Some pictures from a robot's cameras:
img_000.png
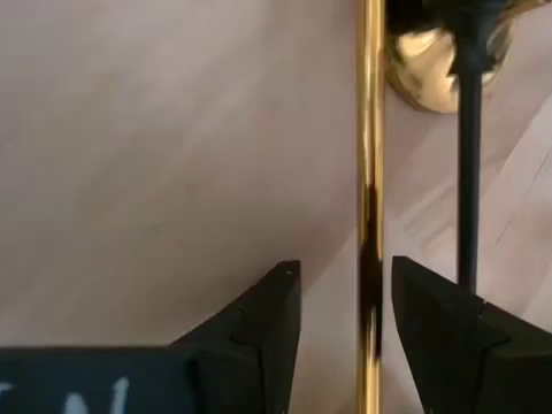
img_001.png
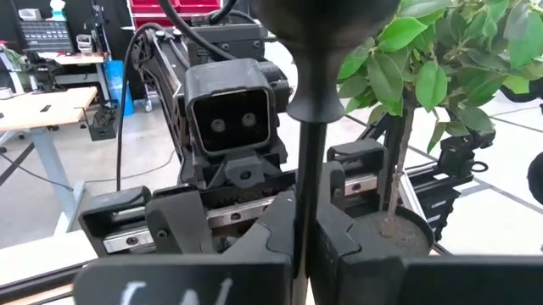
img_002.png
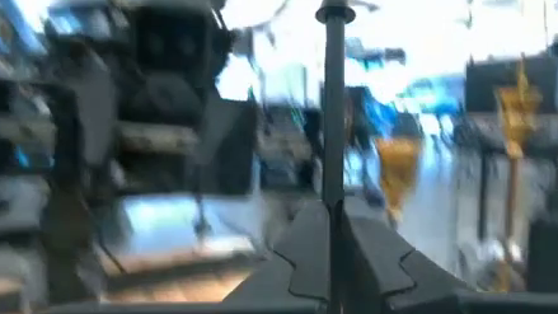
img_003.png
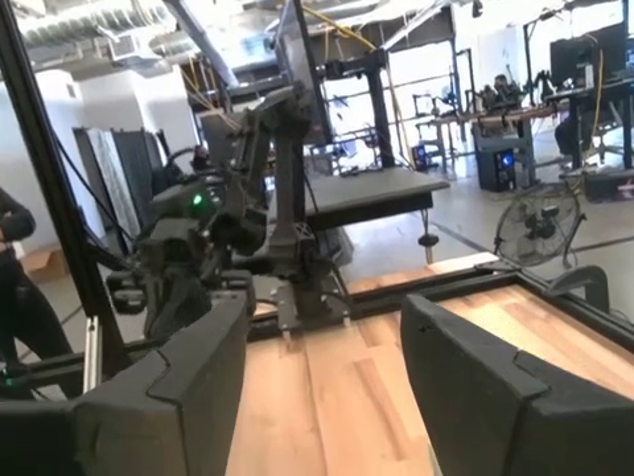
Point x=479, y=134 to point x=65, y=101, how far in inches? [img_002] 114.1 inches
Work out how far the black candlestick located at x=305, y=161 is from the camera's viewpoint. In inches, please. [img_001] 2.9 inches
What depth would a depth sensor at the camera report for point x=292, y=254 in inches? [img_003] 27.4 inches
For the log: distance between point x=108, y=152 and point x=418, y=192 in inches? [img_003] 165.4 inches
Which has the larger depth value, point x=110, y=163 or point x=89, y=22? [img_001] point x=89, y=22
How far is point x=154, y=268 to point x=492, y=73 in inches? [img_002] 98.5 inches
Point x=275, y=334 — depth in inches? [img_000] 2.7 inches
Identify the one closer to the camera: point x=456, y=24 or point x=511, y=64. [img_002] point x=511, y=64
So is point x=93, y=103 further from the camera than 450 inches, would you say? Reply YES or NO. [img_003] NO
